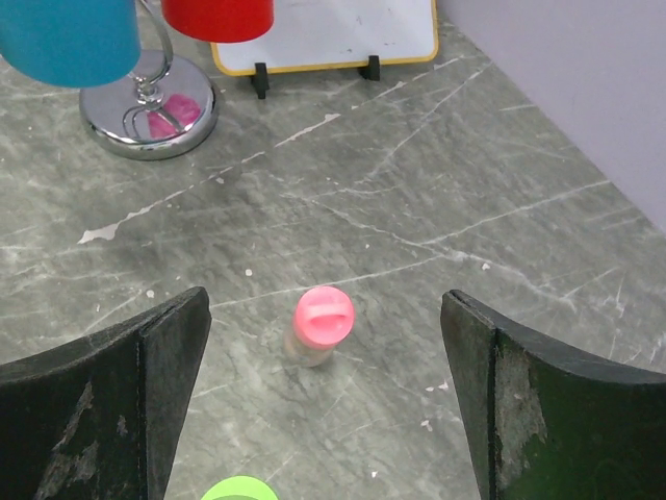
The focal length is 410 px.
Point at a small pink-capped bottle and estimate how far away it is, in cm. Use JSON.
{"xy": [325, 309], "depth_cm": 28.0}
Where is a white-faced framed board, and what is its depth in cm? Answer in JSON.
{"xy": [315, 33], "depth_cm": 50.2}
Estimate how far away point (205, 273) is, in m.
0.408
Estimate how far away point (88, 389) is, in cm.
7.5
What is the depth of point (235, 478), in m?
0.342
